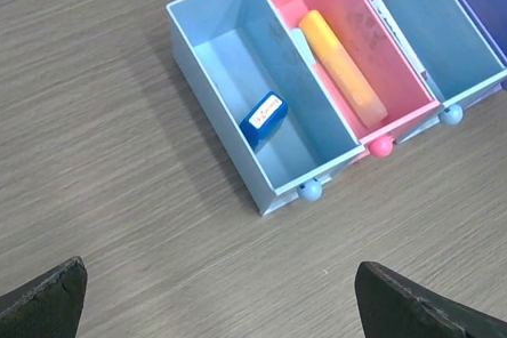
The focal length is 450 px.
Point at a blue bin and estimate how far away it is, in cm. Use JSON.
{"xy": [235, 53], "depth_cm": 40.6}
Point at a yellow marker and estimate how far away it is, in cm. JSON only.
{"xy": [360, 95], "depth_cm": 39.4}
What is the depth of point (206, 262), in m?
0.362
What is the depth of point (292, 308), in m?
0.363
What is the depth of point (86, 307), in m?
0.342
